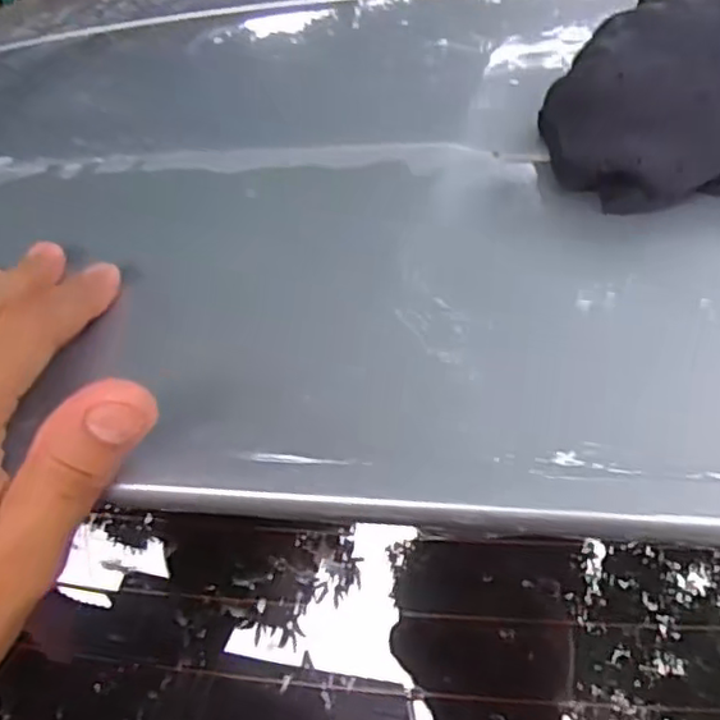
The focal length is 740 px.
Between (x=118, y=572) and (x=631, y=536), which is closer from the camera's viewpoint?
(x=631, y=536)

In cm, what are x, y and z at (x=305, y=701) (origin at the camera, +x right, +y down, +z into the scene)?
(-2.3, 14.2, 31.1)

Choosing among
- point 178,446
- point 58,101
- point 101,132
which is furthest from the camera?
point 58,101

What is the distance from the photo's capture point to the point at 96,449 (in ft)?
0.66

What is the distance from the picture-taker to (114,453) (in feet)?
0.67

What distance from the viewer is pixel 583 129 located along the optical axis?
0.920ft

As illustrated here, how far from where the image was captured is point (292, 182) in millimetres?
312

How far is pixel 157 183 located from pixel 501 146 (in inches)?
5.89

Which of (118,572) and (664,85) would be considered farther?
(118,572)

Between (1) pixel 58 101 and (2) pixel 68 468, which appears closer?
(2) pixel 68 468

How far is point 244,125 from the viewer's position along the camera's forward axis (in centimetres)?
35.8

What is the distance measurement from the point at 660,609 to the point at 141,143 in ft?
1.03

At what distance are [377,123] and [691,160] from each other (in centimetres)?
14.1

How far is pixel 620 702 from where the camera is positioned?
0.29m

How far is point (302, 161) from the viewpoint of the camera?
1.072 feet

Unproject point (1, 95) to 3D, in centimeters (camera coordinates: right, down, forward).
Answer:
(-22.2, -16.5, 46.4)

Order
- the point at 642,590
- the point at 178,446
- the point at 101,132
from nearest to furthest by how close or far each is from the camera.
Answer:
the point at 178,446 → the point at 642,590 → the point at 101,132

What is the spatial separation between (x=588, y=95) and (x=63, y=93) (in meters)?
0.30

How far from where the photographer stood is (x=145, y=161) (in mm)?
349

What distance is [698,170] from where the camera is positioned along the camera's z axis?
267 millimetres

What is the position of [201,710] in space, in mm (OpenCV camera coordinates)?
(-68, 150, 321)

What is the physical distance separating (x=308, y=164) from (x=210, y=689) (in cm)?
23.1

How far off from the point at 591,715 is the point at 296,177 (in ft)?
0.81
